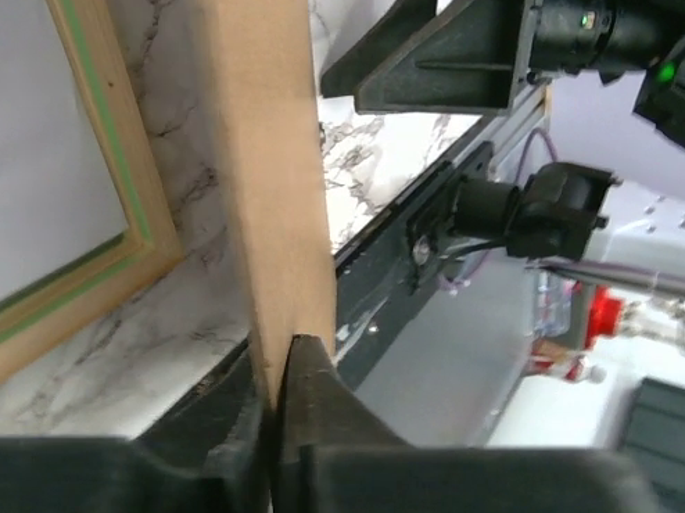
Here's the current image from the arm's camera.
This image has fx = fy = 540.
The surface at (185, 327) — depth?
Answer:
approx. 31 centimeters
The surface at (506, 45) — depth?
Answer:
approx. 29 centimeters
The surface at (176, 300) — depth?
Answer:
approx. 30 centimeters
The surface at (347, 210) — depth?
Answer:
approx. 43 centimeters
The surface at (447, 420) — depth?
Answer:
approx. 75 centimeters
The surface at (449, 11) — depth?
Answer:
approx. 28 centimeters
